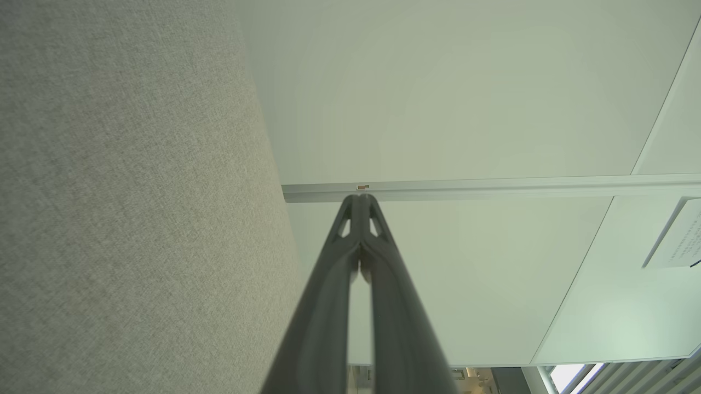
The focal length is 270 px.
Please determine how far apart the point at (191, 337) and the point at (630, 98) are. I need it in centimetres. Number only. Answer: 92.3
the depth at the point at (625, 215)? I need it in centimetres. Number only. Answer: 78.5
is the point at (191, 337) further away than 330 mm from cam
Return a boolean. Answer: False
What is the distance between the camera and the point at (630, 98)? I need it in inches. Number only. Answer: 23.1
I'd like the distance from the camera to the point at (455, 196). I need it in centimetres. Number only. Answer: 77.6
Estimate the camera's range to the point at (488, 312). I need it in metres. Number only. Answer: 1.067
